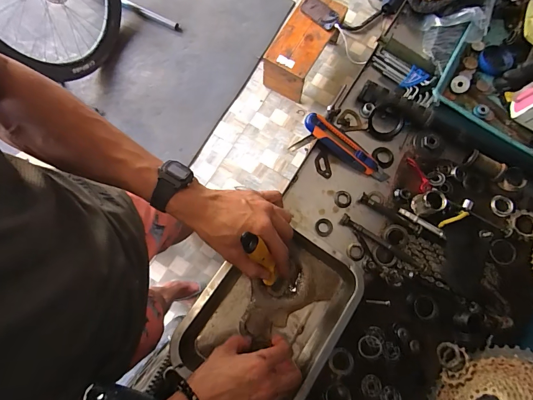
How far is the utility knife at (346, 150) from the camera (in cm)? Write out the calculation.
Edge pixels: (305, 118), (386, 180)
True span across the view: about 16.9 cm
Span in pixels = sqrt((386 - 305)^2 + (180 - 118)^2) = 102 px
Focal length: about 330 px
Depth = focal length * true span / span in pixels = 330 * 16.9 / 102 = 54.7 cm
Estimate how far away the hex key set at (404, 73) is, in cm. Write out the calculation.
Edge pixels: (371, 61), (432, 93)
True span across the view: about 12.2 cm
Span in pixels = sqrt((432 - 371)^2 + (93 - 61)^2) = 69 px
Depth = focal length * true span / span in pixels = 330 * 12.2 / 69 = 58.3 cm
